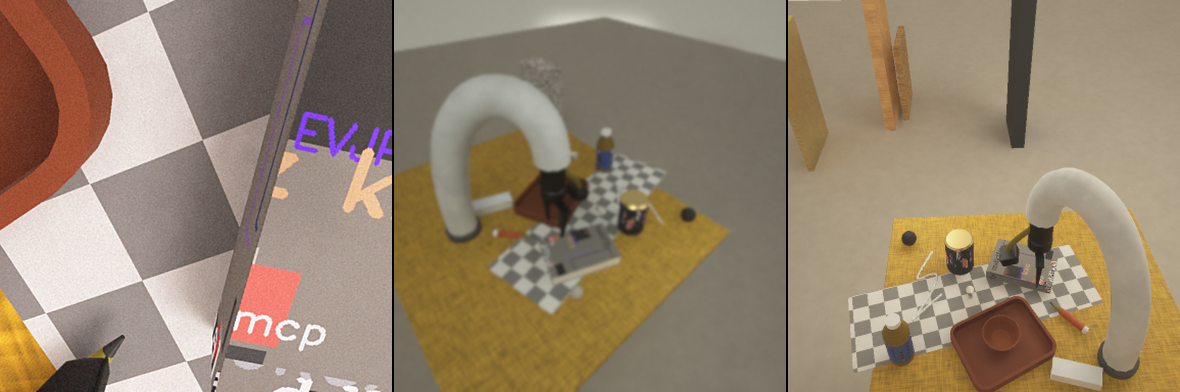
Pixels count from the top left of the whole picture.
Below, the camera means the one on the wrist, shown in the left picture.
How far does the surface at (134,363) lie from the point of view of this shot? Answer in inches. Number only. 6.7
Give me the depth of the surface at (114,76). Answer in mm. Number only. 128
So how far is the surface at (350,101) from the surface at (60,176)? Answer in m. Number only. 0.073
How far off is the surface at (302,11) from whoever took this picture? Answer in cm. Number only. 11.1
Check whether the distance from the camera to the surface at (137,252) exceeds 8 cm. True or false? true
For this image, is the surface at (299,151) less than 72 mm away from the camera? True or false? false
